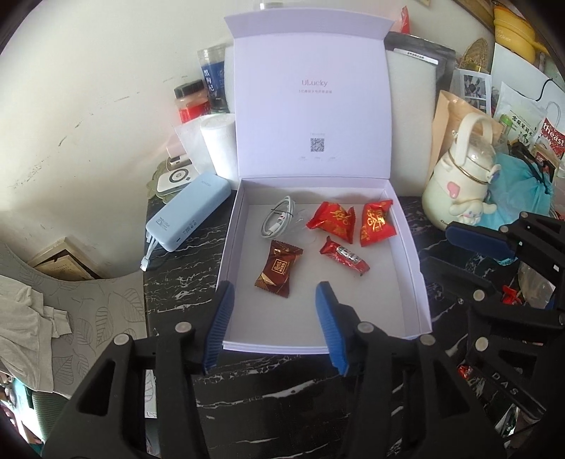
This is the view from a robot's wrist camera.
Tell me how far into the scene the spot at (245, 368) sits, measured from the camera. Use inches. 8.2 inches
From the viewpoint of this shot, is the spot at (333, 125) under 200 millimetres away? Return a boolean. False
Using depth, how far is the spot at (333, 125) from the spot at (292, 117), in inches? 2.3 inches
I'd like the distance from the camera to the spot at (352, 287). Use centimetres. 25.4 centimetres
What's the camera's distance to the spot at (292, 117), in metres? 0.267 metres
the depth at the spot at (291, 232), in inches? 12.2 inches
